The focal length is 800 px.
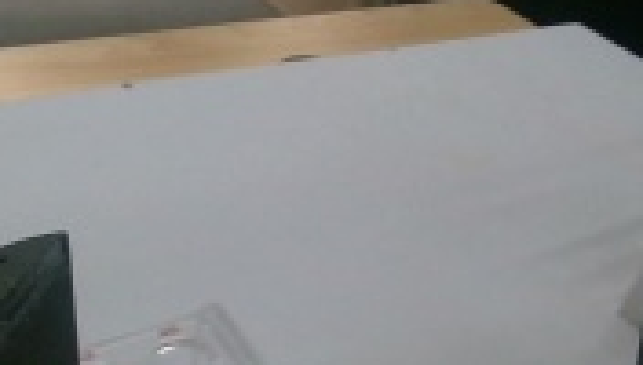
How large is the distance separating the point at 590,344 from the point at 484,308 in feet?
0.159

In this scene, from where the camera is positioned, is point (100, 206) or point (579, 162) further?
point (579, 162)

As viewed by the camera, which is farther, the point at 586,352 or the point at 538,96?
the point at 538,96

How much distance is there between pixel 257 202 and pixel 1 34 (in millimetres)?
1703

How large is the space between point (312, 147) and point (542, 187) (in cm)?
13.1

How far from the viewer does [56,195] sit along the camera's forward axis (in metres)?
0.371

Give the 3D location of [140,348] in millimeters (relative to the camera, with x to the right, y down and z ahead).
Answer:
(-49, 45, 210)

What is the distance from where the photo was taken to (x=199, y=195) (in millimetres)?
392

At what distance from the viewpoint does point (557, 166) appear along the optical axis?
480 millimetres

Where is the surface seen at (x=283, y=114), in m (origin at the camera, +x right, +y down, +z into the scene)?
(-0.023, -0.038, 0.471)

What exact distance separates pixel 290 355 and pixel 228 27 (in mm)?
347

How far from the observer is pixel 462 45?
607mm

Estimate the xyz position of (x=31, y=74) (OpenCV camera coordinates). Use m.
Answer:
(-0.180, -0.066, 0.492)

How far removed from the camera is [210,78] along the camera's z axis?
1.619 feet

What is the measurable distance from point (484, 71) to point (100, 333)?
0.362 m

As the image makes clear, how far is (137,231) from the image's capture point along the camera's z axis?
36.0 centimetres

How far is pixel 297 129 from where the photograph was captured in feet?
1.511

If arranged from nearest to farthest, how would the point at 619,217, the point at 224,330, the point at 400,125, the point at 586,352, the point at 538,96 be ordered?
1. the point at 224,330
2. the point at 586,352
3. the point at 619,217
4. the point at 400,125
5. the point at 538,96

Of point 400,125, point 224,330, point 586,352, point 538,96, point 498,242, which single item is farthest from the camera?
point 538,96

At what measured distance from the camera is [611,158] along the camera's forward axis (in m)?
0.500

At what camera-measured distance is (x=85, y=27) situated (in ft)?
6.573

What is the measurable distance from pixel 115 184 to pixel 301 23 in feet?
0.934

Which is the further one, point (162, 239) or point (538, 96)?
point (538, 96)
